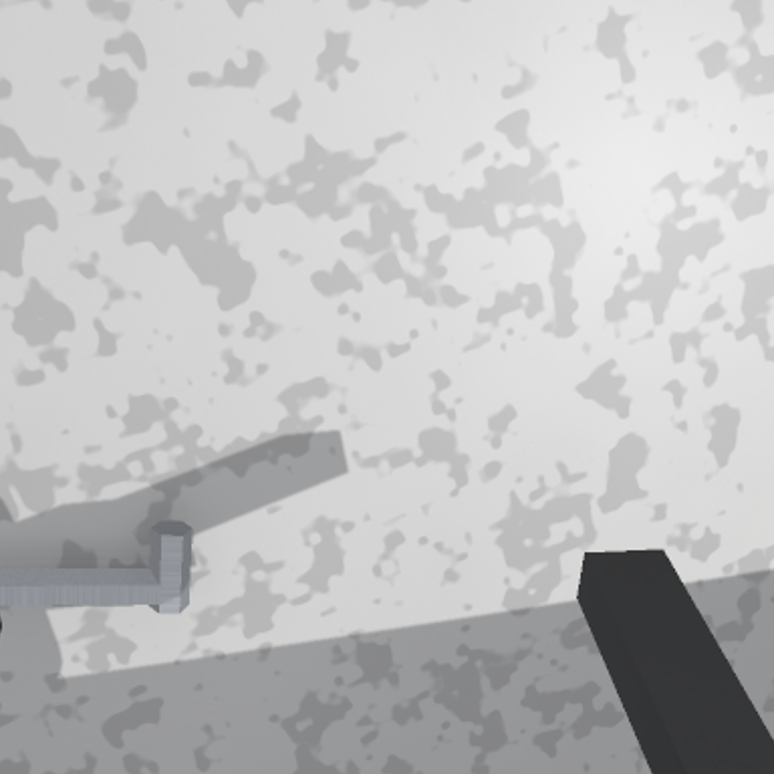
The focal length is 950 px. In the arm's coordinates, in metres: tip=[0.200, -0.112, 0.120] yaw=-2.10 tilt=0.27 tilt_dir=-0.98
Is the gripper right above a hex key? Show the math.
Hex key: pixel (107, 583)
Spot straight below the gripper: (251, 464)
Error right in the picture ≈ -0.034 m
Error up in the picture ≈ -0.022 m
Picture right, in the arm's axes = (cos(yaw), sin(yaw)) = (cos(-2.10), sin(-2.10)) = (-0.505, -0.863)
Picture up, in the arm's axes = (-sin(yaw), cos(yaw)) = (0.863, -0.505)
Move = error right × picture right + error up × picture up = -0.034 × (-0.505, -0.863) + (-0.022) × (0.863, -0.505) = (-0.002, 0.040) m
Goal = tip + move = (0.200, -0.112) + (-0.002, 0.040) = (0.198, -0.072) m
Distance to move = √((-0.002)² + 0.040²) = 0.040 m
Lined up (within 0.02 m)? 0.040 ≥ 0.02, so no
